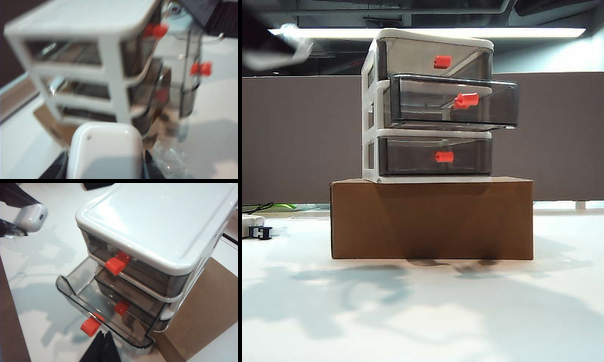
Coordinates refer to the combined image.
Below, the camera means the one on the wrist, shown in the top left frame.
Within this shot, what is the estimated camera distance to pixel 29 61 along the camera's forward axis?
0.719 ft

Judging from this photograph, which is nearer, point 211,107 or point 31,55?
point 31,55

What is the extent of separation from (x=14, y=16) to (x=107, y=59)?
1.624ft

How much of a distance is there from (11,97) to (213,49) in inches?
25.83

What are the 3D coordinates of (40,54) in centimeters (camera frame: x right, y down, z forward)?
(-10.7, -4.7, 22.1)

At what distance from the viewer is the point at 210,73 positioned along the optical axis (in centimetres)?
20.7

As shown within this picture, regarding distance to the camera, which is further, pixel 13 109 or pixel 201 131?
pixel 13 109

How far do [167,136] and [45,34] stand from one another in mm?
283

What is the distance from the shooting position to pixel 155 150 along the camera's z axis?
32.7 cm

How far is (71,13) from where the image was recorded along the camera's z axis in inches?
7.90

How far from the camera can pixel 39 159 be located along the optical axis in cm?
35.8

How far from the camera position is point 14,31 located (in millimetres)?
200

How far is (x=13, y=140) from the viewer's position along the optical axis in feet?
1.342

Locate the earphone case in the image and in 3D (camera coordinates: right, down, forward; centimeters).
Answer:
(105, 152), at (-0.8, 3.2, 8.8)

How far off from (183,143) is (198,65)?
0.176m

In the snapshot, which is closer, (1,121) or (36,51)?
(36,51)

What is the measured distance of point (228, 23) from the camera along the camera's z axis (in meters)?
0.612

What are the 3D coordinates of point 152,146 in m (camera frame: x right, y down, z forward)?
(0.059, 0.111, 0.332)
